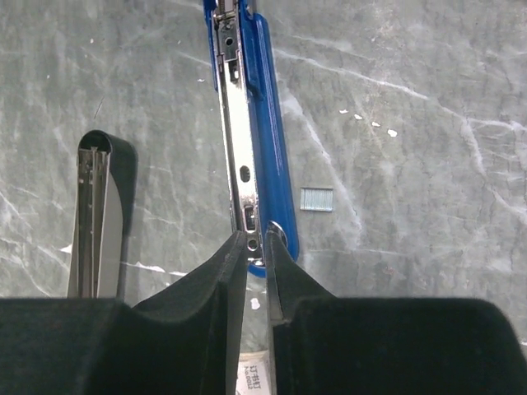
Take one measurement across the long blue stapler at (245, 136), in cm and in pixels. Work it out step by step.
Actual span: about 3.4 cm
Edges: (225, 139), (283, 132)
Span in the image = sqrt((283 - 225)^2 + (139 - 132)^2) = 58 px
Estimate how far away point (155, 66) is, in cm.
23.3
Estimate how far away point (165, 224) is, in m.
0.235
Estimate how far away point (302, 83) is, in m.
0.206
